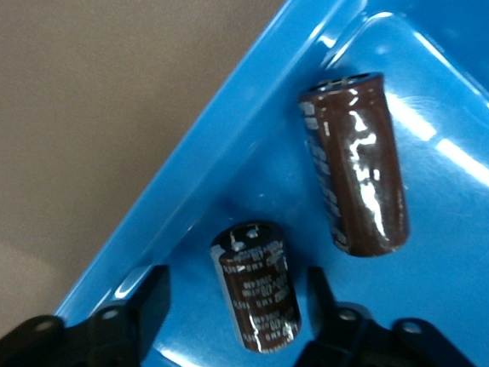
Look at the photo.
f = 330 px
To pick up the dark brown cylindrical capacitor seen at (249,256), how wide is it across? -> I'd put it at 2.7 centimeters.
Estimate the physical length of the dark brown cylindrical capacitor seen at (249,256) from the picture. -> It measures roughly 5.1 centimeters.
